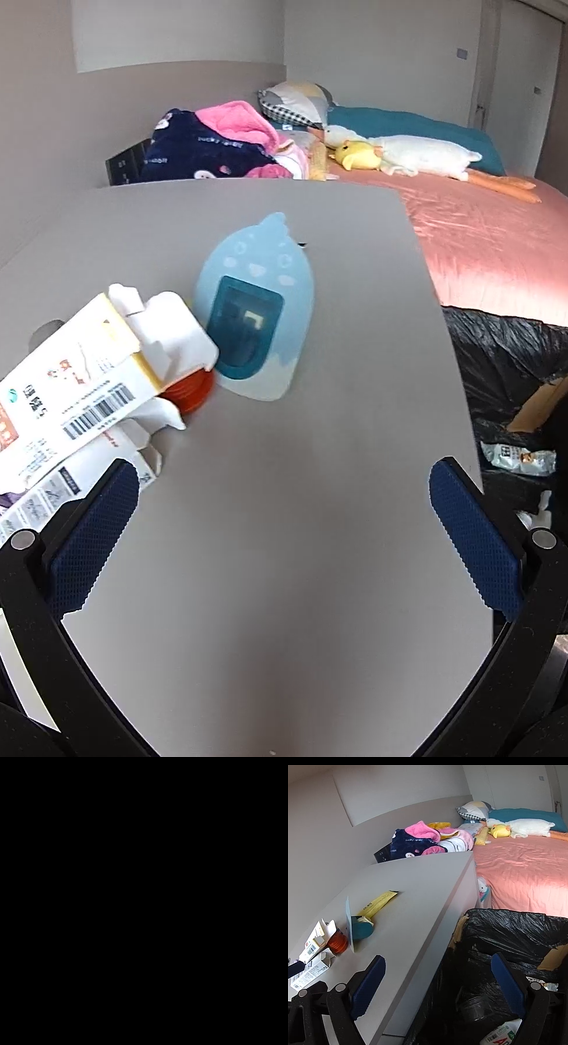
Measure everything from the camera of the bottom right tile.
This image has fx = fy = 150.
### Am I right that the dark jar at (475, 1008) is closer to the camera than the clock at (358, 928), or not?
No.

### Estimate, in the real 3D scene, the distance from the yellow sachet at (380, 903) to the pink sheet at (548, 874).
About 88.7 cm, straight-line.

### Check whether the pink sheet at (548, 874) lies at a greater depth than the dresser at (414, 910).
Yes.

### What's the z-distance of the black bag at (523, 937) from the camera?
Somewhere near 31.0 cm.

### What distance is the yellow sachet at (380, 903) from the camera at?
Looks like 32.8 cm.

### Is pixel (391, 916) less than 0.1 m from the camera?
No.

